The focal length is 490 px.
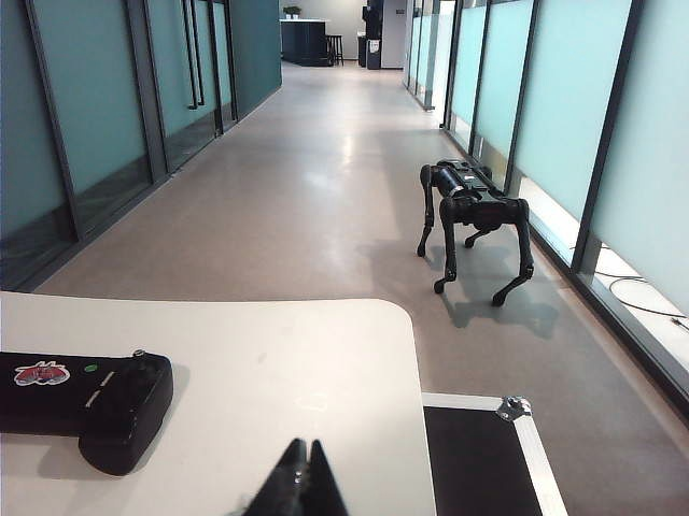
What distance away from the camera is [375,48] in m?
7.320

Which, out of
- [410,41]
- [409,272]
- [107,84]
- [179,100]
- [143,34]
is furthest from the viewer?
[410,41]

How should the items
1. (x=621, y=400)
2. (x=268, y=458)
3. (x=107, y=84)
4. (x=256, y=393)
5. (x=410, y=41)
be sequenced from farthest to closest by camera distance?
(x=410, y=41)
(x=107, y=84)
(x=621, y=400)
(x=256, y=393)
(x=268, y=458)

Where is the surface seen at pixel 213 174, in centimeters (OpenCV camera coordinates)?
(-97.5, -58.3, 348.7)

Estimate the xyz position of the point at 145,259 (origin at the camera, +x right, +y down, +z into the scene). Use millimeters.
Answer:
(-935, 14, 2242)

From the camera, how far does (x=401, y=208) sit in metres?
2.999

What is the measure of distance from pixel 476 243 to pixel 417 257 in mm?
375

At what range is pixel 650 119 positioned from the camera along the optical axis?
164.8 cm

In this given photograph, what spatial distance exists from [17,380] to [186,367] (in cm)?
14.1

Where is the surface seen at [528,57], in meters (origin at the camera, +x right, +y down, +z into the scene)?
(0.996, -1.121, 2.768)

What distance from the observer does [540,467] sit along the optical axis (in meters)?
0.607

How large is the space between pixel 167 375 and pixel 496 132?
10.684ft

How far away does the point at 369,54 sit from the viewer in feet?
24.054

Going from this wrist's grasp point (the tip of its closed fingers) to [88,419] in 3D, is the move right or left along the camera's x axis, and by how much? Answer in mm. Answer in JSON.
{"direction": "left", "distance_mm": 191}

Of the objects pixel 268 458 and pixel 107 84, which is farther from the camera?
pixel 107 84

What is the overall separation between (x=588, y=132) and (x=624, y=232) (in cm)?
52.3

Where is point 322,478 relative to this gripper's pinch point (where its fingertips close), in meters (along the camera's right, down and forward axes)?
(0.004, 0.002, -0.009)

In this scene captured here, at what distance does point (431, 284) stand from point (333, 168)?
189.0 centimetres

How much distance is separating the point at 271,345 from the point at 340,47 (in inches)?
300.06

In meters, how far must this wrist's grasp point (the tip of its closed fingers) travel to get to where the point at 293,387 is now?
0.386

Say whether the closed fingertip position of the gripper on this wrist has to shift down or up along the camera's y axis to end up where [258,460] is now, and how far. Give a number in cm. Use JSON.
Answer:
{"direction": "down", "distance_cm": 12.5}

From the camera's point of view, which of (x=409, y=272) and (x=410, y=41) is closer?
(x=409, y=272)

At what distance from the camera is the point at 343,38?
292.44 inches

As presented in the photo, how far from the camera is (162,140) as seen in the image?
10.660ft

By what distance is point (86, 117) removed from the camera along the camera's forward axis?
2.356 meters

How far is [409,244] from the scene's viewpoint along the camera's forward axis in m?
2.490

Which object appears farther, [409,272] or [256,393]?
[409,272]
